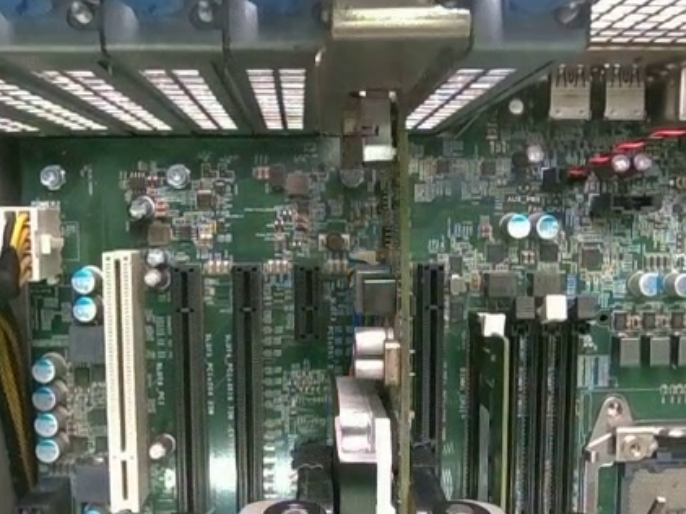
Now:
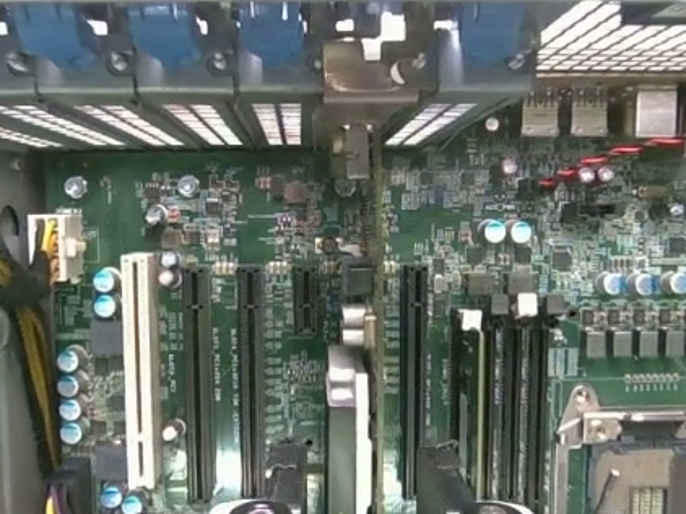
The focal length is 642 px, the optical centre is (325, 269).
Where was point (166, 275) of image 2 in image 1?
[153, 275]
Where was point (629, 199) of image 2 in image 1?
[666, 190]
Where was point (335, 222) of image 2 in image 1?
[341, 216]
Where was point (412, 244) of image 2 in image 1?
[426, 241]
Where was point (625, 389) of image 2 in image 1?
[661, 401]
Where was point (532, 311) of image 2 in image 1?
[561, 315]
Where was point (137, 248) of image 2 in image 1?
[120, 244]
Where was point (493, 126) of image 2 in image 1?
[517, 108]
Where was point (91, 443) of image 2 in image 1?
[71, 461]
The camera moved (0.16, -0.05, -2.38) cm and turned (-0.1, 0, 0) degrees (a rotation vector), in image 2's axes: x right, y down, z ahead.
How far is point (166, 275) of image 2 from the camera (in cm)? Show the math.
Same point in image 1: (153, 275)
Lens distortion: small
Corrected for the turn = (153, 275) rotated by (0.1, 0, 0) degrees = (153, 274)
Disparity in x = 153 − 166 = -13 px
Pixels from centre = 153 − 325 = -172 px
Depth = (focal length × move right − pixels from centre × move ahead) / disparity = (642 × 0.16 − (-172) × (-2.38)) / (-13) = (102.72 − 409.36) / (-13) = -306.64 / (-13) = 23.6 cm
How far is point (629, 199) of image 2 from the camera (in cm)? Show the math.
Same point in image 1: (666, 190)
Lens distortion: small
Corrected for the turn = (666, 190) rotated by (0.1, 0, 0) degrees = (666, 189)
Disparity in x = 666 − 629 = 37 px
Pixels from centre = 666 − 325 = 341 px
Depth = (focal length × move right − pixels from centre × move ahead) / disparity = (642 × 0.16 − 341 × (-2.38)) / 37 = (102.72 − (-811.58)) / 37 = 914.3 / 37 = 24.7 cm
